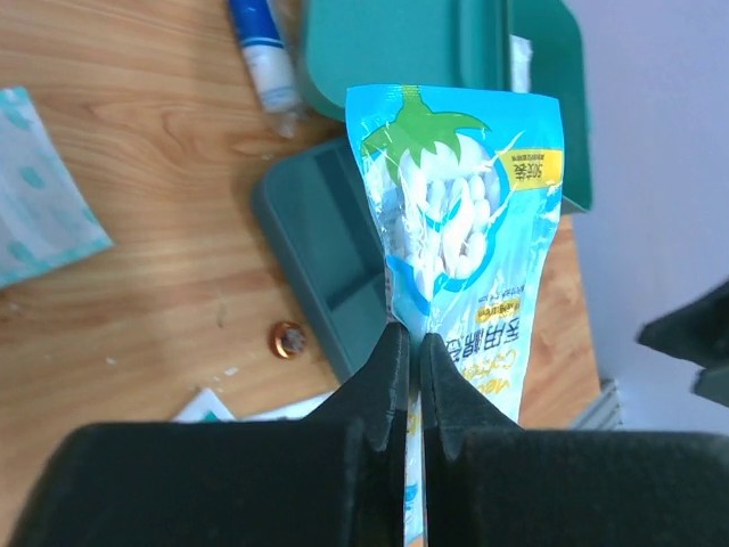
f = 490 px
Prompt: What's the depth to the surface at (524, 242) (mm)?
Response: 163 mm.

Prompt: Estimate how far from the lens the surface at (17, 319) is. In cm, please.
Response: 25.2 cm.

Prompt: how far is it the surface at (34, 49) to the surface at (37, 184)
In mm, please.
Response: 72 mm.

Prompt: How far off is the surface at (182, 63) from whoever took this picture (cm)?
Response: 32.7 cm.

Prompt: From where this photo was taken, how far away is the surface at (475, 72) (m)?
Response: 0.379 m.

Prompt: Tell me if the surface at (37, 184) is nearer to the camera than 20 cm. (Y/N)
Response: N.

